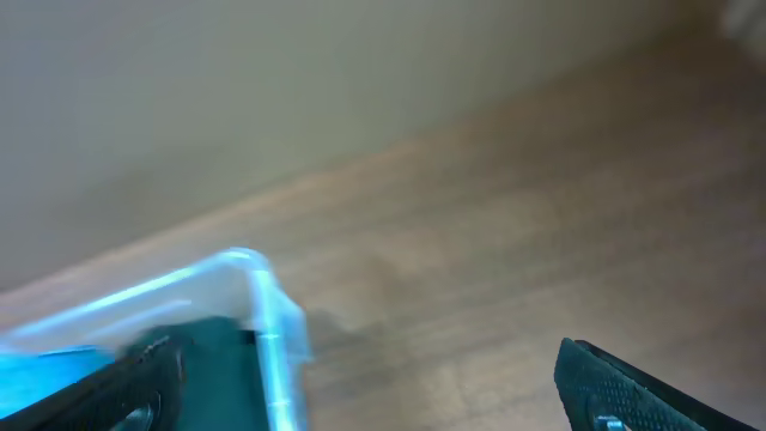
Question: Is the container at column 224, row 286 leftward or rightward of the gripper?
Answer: left

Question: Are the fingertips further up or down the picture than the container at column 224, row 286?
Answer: down

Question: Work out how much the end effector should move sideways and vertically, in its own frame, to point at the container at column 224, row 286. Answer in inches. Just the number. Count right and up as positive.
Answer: (-6.0, -5.9)

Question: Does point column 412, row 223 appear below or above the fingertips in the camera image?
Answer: above

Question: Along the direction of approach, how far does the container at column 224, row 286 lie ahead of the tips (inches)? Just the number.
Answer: 9.5

